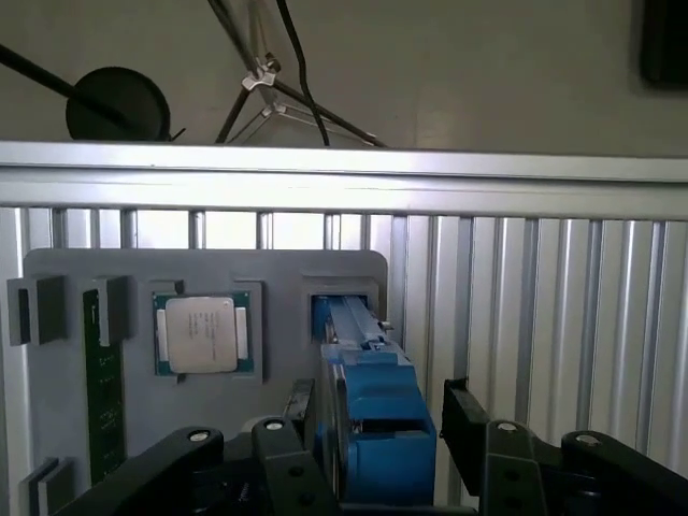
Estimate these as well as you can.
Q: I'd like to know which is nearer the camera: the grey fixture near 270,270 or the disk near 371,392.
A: disk
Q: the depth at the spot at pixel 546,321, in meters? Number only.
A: 0.258
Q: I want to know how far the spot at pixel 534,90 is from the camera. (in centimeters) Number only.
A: 104.4
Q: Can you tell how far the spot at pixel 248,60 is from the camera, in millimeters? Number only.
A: 628
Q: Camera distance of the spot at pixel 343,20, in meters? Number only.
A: 1.014
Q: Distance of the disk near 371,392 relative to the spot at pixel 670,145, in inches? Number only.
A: 51.3
